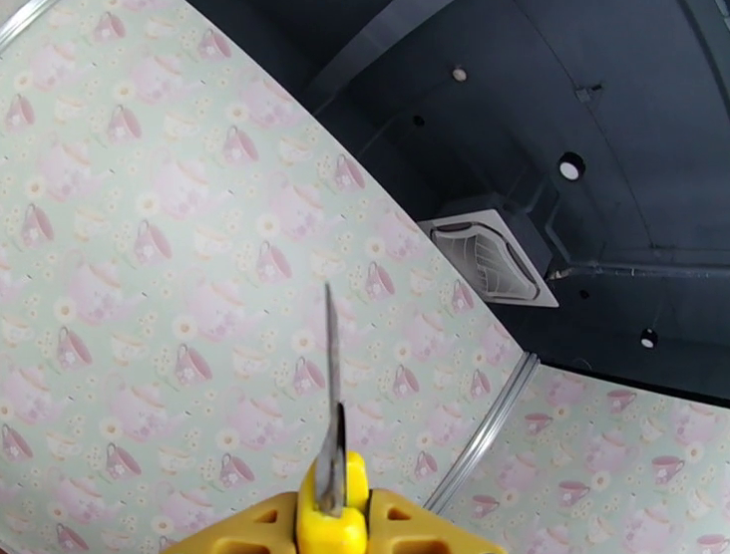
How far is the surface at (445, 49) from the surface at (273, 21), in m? 1.367 m
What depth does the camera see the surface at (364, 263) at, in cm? 72.9 cm
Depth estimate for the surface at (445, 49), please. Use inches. 110.3 in
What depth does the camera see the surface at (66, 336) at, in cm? 48.8 cm
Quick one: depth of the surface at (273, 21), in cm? 283.6 cm
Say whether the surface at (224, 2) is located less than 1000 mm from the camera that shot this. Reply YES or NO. NO
